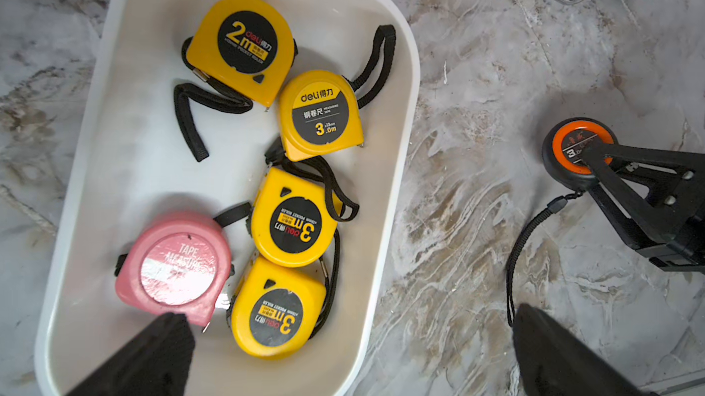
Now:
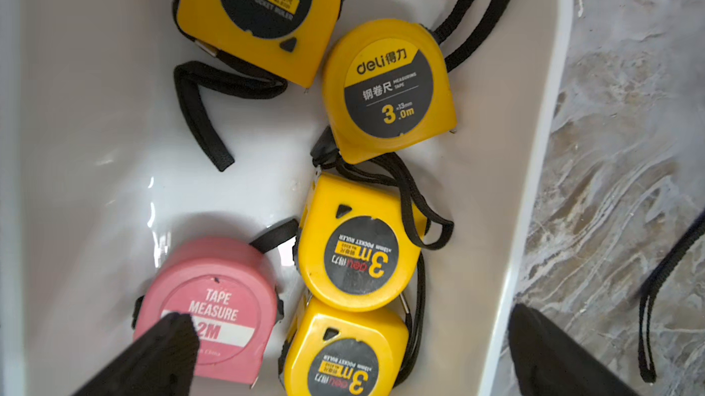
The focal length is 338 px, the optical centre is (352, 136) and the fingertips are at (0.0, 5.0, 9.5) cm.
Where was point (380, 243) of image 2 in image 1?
[309, 216]
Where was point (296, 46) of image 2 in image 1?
[263, 80]
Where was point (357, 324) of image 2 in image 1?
[289, 278]
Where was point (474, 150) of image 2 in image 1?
[373, 161]
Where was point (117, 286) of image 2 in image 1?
[106, 242]
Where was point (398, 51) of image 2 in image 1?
[327, 90]
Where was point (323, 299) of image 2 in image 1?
[266, 255]
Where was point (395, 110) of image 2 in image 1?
[324, 126]
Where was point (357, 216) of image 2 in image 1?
[295, 196]
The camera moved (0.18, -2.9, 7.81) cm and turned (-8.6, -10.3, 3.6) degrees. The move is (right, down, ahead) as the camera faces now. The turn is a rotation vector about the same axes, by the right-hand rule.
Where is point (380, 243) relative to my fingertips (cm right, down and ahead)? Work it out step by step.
In image 1: (309, 216)
Lens distortion: small
Corrected for the turn = (309, 216) rotated by (8.6, 10.3, -3.6) degrees = (374, 164)
Parallax in y = 164 - 243 = -79 px
Pixels from centre = 164 - 136 = 28 px
Depth = (focal length * move down - pixels from centre * move ahead) / parallax = (338 * (-2.9) - 28 * 7.81) / (-79) = (-980.2 - 218.68) / (-79) = -1198.88 / (-79) = 15.2 cm
Right of the camera ~ 1.3 cm
Down from the camera ~ 4.5 cm
From the fingertips = (right, down, depth) - fingertips = (1.3, 4.5, 15.2) - (0.0, 5.0, 9.5) = (1.3, -0.5, 5.7) cm
Between the fingers? no
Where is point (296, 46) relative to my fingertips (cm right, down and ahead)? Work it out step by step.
In image 1: (263, 80)
Lens distortion: small
Corrected for the turn = (263, 80) rotated by (8.6, 10.3, -3.6) degrees = (319, 33)
Parallax in x = 319 - 296 = 23 px
Pixels from centre = 319 - 352 = -33 px
Depth = (focal length * move right - pixels from centre * move ahead) / parallax = (338 * 0.18 - (-33) * 7.81) / 23 = (60.84 - (-257.73)) / 23 = 318.57 / 23 = 13.9 cm
Right of the camera ~ -2.3 cm
Down from the camera ~ -3.5 cm
From the fingertips = (right, down, depth) - fingertips = (-2.3, -3.5, 13.9) - (0.0, 5.0, 9.5) = (-2.3, -8.5, 4.4) cm
Between the fingers? no
